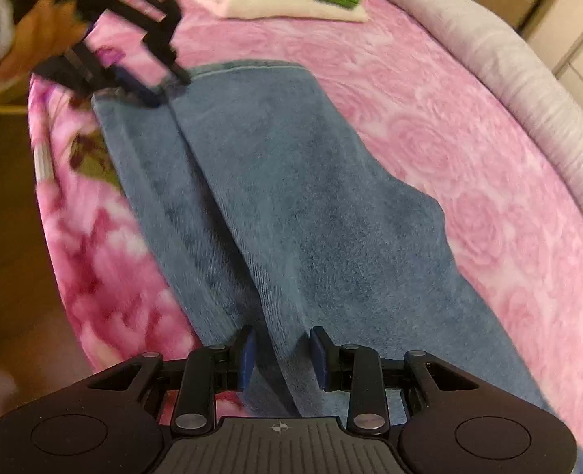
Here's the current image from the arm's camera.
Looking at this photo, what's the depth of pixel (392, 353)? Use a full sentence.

The depth of pixel (392, 353) is 6.0 inches.

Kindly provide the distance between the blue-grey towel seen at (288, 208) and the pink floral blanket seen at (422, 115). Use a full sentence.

The real-world distance between the blue-grey towel seen at (288, 208) and the pink floral blanket seen at (422, 115) is approximately 10.4 inches.

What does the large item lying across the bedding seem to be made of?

Fabric

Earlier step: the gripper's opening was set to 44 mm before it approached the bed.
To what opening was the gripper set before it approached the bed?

44 mm

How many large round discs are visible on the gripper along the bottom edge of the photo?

Two

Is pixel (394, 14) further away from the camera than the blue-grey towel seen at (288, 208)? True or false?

true

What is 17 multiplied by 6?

17 multiplied by 6 is 102.

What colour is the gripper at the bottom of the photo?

The gripper is black.

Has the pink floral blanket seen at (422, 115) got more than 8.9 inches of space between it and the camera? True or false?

true

